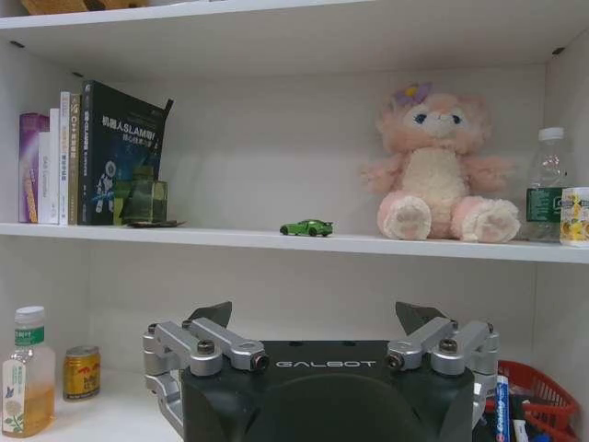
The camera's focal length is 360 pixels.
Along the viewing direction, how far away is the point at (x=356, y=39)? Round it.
59 centimetres

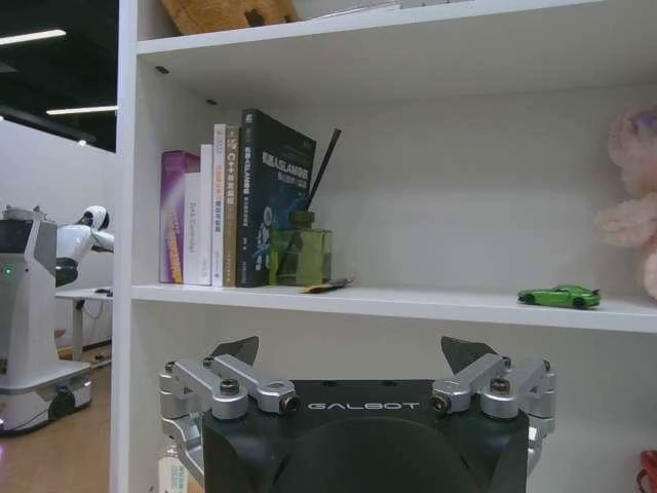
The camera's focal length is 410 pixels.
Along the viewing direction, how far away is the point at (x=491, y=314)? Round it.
44 centimetres

